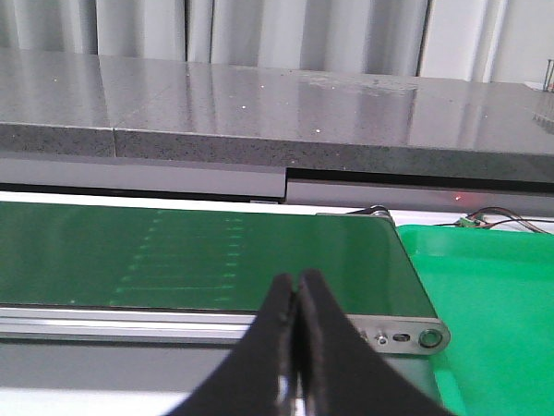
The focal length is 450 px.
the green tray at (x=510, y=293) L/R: Right
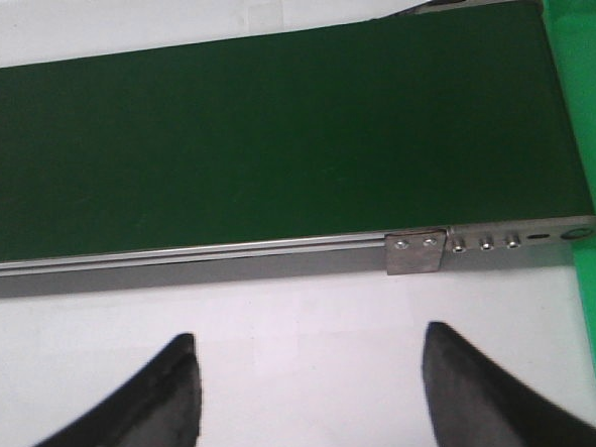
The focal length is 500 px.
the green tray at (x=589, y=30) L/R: Right
